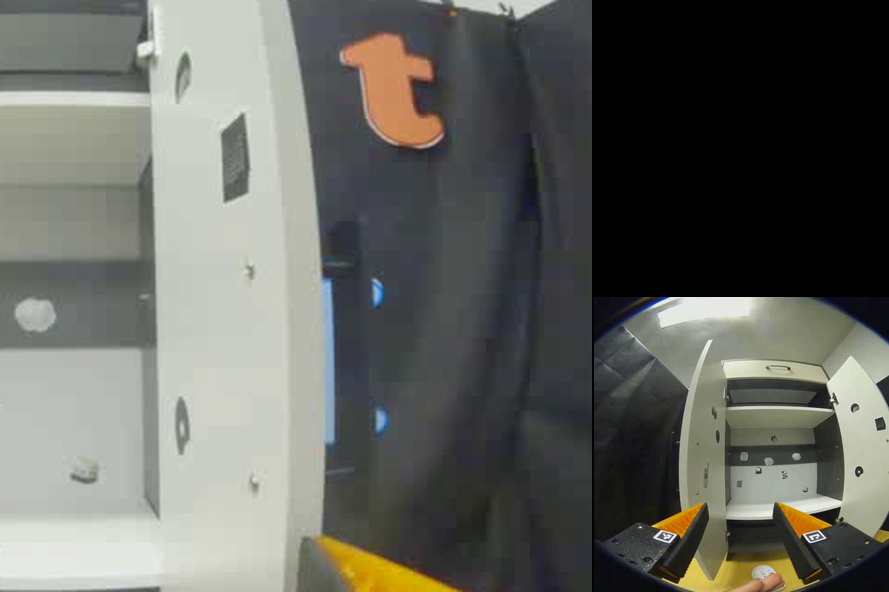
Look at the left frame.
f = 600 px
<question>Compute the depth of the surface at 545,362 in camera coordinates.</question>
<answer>114.1 cm.</answer>
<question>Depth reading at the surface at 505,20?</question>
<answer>121.7 cm.</answer>
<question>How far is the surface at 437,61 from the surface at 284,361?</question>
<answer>116.8 cm.</answer>
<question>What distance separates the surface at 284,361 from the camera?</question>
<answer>21.7 cm.</answer>
